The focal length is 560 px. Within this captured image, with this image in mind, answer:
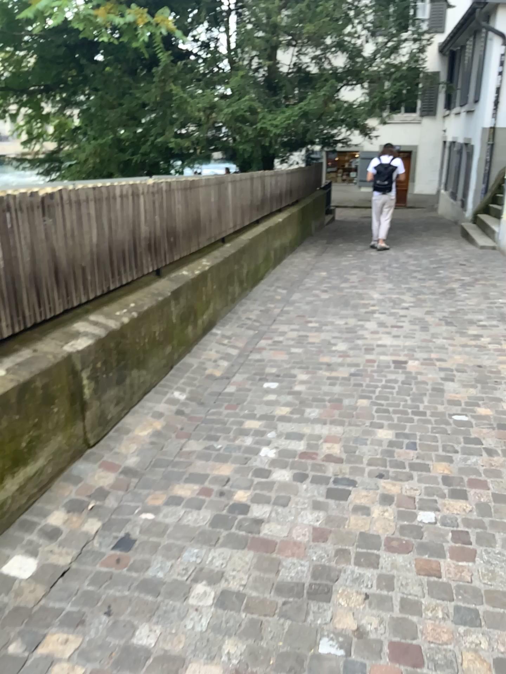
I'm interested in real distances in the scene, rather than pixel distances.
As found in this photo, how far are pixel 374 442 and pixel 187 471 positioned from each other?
977mm

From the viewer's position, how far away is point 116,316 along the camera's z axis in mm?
3137

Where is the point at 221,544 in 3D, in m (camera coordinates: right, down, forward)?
(-0.12, 0.83, 2.15)

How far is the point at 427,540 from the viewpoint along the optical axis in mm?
2141

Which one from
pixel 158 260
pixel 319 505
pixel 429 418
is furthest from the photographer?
pixel 158 260

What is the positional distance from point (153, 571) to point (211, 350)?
8.38 feet

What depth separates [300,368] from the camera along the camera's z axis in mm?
4031

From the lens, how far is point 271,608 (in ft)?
6.01

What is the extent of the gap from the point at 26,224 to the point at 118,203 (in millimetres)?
926

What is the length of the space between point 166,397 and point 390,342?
1.99m

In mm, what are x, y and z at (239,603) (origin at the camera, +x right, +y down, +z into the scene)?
(-40, 905, 1859)

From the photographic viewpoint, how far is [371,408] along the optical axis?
334 centimetres

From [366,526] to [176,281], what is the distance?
244cm

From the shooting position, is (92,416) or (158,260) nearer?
(92,416)

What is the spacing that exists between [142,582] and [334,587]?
2.19 ft

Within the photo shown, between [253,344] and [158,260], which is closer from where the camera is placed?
[158,260]

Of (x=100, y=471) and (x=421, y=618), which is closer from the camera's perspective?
(x=421, y=618)

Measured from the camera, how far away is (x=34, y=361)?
240 cm

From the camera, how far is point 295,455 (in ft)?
9.24

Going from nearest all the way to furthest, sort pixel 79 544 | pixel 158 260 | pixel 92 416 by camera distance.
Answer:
1. pixel 79 544
2. pixel 92 416
3. pixel 158 260

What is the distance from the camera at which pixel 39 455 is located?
2379mm

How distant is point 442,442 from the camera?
289cm

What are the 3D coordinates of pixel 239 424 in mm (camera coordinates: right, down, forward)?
(-69, 535, 3182)
